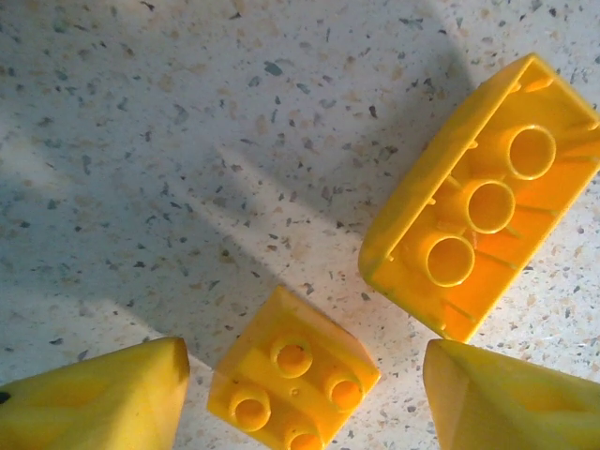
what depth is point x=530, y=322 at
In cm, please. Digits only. 12
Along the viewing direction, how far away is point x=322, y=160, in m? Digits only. 0.10
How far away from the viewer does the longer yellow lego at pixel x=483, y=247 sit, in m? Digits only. 0.09
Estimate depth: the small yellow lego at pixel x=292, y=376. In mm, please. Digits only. 85
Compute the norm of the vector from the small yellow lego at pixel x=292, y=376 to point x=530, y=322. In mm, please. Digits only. 81
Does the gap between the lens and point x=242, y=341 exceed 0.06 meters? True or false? True.
